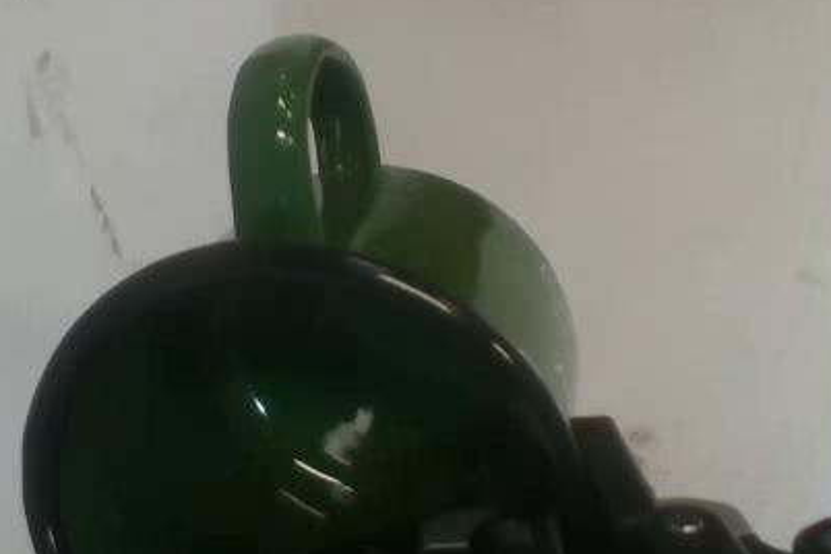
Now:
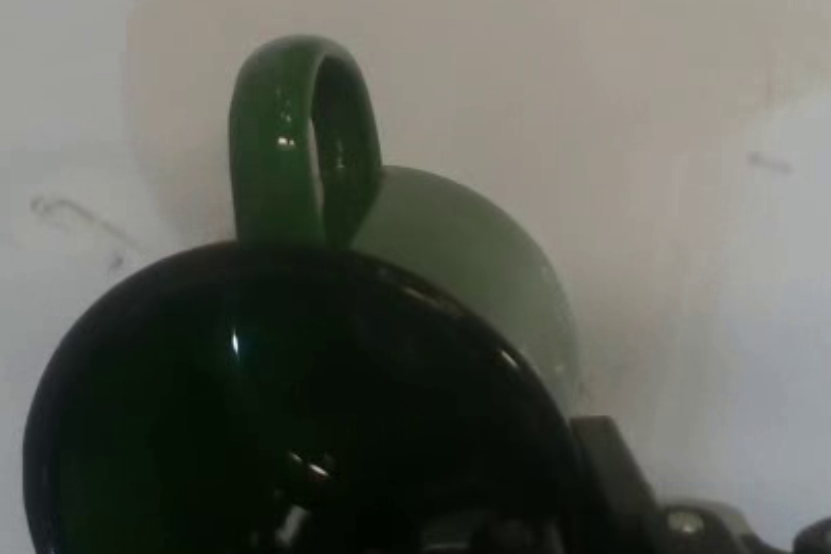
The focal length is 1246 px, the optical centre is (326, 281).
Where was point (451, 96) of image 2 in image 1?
[579, 198]
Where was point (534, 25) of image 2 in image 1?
[648, 152]
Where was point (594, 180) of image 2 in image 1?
[684, 270]
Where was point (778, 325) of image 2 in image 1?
[818, 394]
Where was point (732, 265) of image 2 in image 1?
[786, 344]
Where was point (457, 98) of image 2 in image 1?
[584, 200]
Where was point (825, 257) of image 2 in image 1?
out of view
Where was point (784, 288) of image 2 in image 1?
[825, 365]
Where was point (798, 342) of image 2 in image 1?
out of view
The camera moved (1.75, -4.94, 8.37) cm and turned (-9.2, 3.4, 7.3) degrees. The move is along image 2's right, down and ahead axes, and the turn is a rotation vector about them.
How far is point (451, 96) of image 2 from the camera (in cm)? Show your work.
Same point in image 1: (579, 198)
Lens distortion: small
With the camera's turn undone = (579, 198) rotated by (9.2, -3.4, -7.3) degrees = (483, -32)
Disparity in y = -32 - 96 = -128 px
Pixels from centre = -32 - 281 = -313 px
Depth = (focal length · move down - pixels from centre · move ahead) / disparity = (1246 · (-4.94) - (-313) · 8.37) / (-128) = (-6155.24 - (-2619.81)) / (-128) = -3535.43 / (-128) = 27.6 cm
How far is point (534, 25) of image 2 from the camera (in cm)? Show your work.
Same point in image 1: (648, 152)
Lens distortion: small
With the camera's turn undone = (648, 152) rotated by (9.2, -3.4, -7.3) degrees = (547, -88)
Disparity in y = -88 - 25 = -113 px
Pixels from centre = -88 - 281 = -369 px
Depth = (focal length · move down - pixels from centre · move ahead) / disparity = (1246 · (-4.94) - (-369) · 8.37) / (-113) = (-6155.24 - (-3088.53)) / (-113) = -3066.71 / (-113) = 27.1 cm
